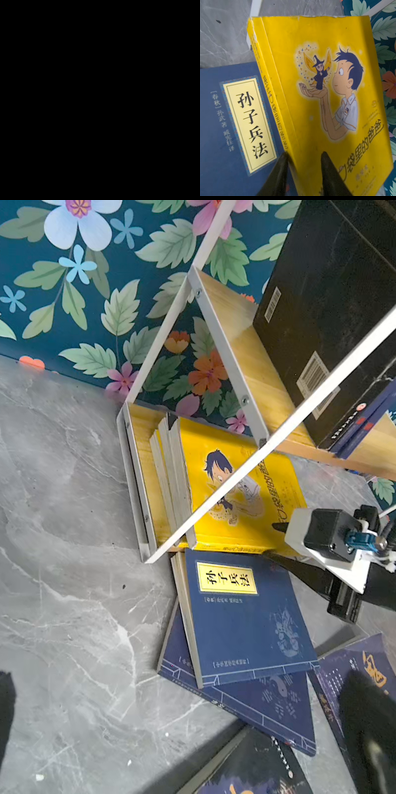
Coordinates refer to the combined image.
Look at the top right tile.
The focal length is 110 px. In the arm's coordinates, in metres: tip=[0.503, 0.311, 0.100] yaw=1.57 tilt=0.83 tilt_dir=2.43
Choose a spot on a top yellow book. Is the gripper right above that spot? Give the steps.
Top yellow book: at (326, 101)
Where the gripper would land: (302, 157)
Error right in the image ≈ 0.024 m
Error up in the image ≈ 0.044 m
Image right, in the arm's axes = (cos(yaw), sin(yaw)) = (cos(1.57), sin(1.57)) = (0.001, 1.000)
Image up, in the arm's axes = (-sin(yaw), cos(yaw)) = (-1.000, 0.001)
Move = error right × image right + error up × image up = 0.024 × (0.001, 1.000) + 0.044 × (-1.000, 0.001) = (-0.044, 0.024) m
New position = tip + move = (0.503, 0.311) + (-0.044, 0.024) = (0.459, 0.335) m
Distance to move = √((-0.044)² + 0.024²) = 0.050 m
Lined up (within 0.02 m)? 0.050 ≥ 0.02, so no
